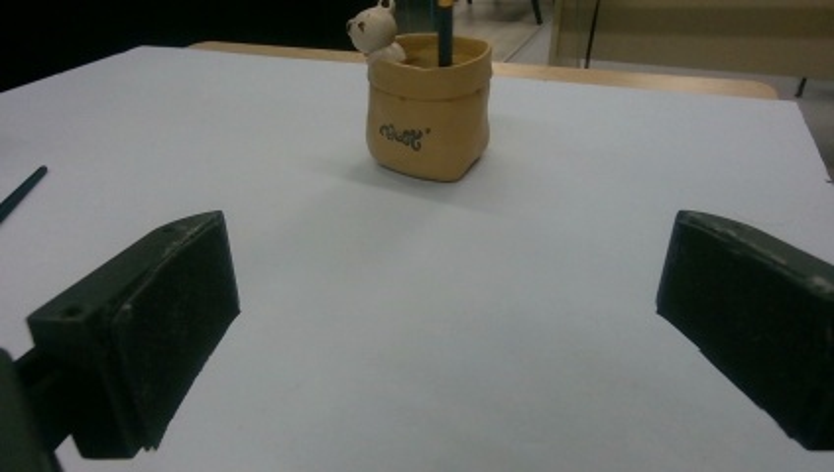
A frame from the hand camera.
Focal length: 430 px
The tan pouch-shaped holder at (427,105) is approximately 7.6 cm in width.
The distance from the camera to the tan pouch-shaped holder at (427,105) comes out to 25.4 cm.
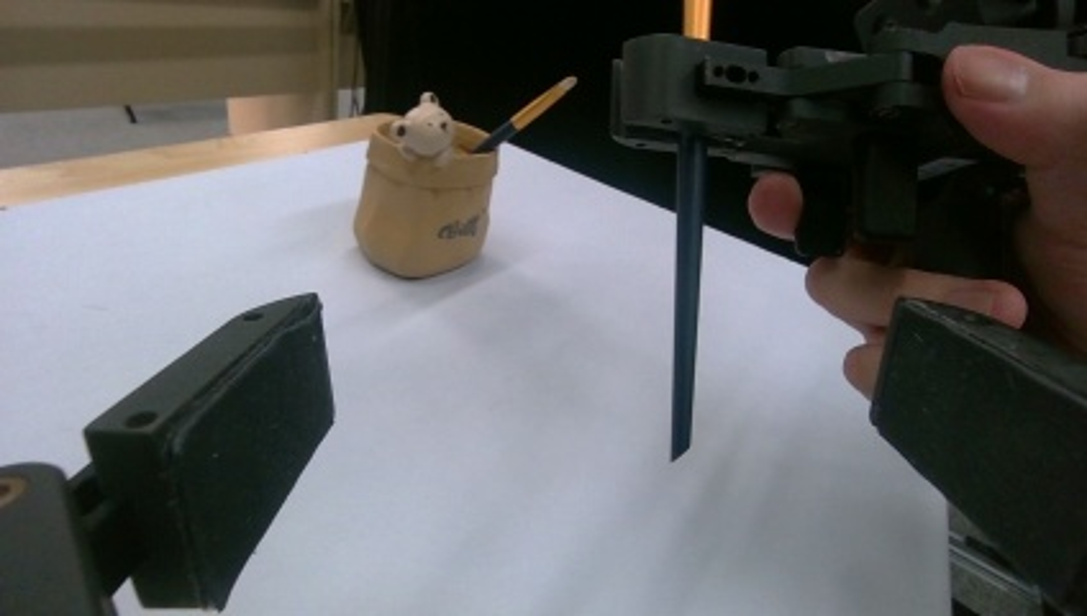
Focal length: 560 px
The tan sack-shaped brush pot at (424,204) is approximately 7.3 cm in width.
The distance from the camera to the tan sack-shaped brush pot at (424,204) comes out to 31.4 cm.
